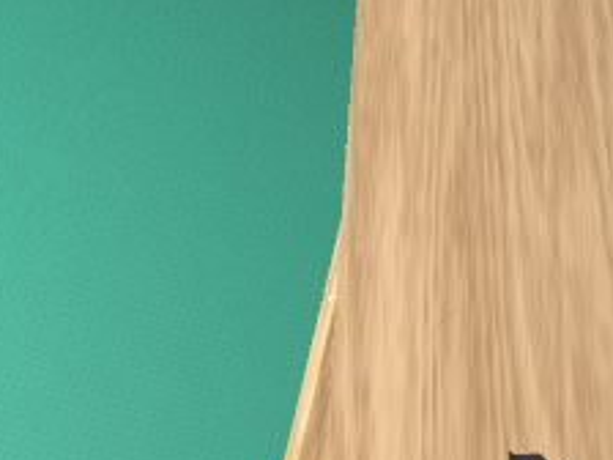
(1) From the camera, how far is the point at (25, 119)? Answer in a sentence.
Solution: The estimated depth of the point at (25, 119) from the camera is 4.4 ft.
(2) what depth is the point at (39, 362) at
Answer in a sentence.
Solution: Seen from the camera, the point at (39, 362) lies at a depth of 3.6 ft.
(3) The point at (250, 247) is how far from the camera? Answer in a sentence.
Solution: From the lens, the point at (250, 247) is about 4.2 ft away.
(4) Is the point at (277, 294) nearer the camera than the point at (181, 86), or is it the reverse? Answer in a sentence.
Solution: Measured from the camera, the closer of the point at (277, 294) and the point at (181, 86) is the point at (277, 294).
